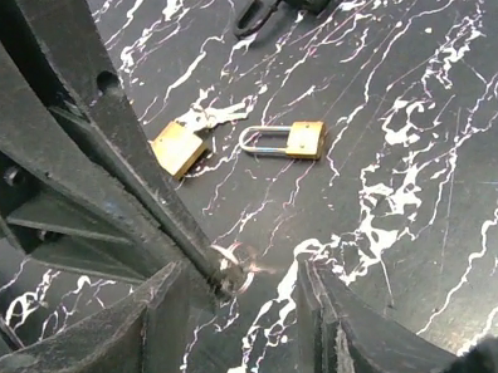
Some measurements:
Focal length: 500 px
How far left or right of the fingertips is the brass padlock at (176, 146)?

Left 0.068 metres.

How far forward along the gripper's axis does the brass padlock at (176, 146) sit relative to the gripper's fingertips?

About 0.238 metres.

